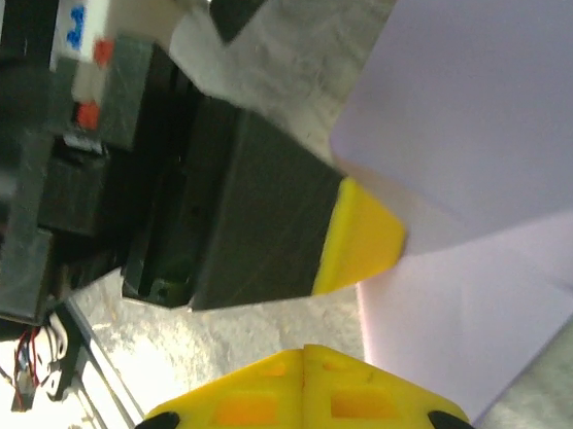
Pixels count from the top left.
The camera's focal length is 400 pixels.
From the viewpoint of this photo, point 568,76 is 0.108 metres away.
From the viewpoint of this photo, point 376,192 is 0.148 metres away.
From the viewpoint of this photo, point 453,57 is 0.130 metres away.
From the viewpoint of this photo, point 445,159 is 0.131 metres away.
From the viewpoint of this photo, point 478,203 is 0.123 metres away.
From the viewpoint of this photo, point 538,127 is 0.112 metres away.
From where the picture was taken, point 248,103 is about 0.198 metres away.
